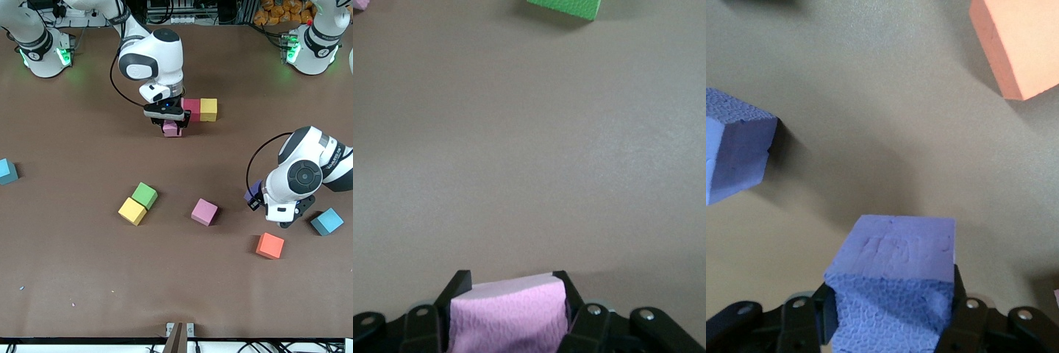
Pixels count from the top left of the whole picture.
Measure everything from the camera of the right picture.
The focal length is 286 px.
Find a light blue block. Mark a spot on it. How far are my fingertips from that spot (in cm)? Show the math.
Where the fingertips would meet: pixel (897, 287), depth: about 16.4 cm
Light blue block: pixel (718, 143), depth: about 17.2 cm
Ahead = object depth - fingertip depth = 17.2 - 16.4 = 0.8 cm
Right of the fingertips: about -10.9 cm
Down from the fingertips: about -8.4 cm
Distance = sqrt(ahead^2 + right^2 + down^2) = sqrt(0.8^2 + (-10.9)^2 + (-8.4)^2) = 13.8 cm
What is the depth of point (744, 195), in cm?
24.8
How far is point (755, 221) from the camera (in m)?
0.25
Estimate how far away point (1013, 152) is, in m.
0.21
